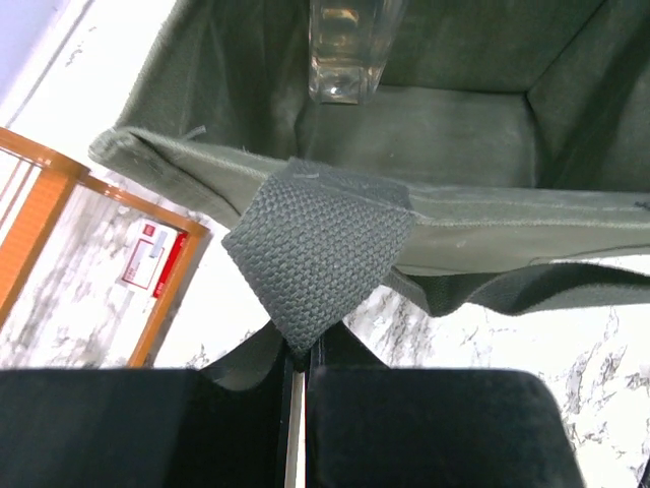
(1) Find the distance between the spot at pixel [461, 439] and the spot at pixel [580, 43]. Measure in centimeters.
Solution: Looks like 36.7 cm.
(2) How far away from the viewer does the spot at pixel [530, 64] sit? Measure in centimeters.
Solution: 34.5 cm.
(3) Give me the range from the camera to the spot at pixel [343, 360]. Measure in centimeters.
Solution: Estimated at 8.2 cm.
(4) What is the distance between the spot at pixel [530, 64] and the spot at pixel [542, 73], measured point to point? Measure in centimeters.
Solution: Approximately 1.6 cm.
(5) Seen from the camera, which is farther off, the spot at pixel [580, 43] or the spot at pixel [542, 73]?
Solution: Farther: the spot at pixel [542, 73]
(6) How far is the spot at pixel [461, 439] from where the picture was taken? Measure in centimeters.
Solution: 3.0 cm from the camera.
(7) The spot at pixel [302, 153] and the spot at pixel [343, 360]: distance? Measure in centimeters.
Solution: That's roughly 29.8 cm.
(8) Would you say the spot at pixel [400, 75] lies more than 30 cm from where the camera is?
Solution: yep
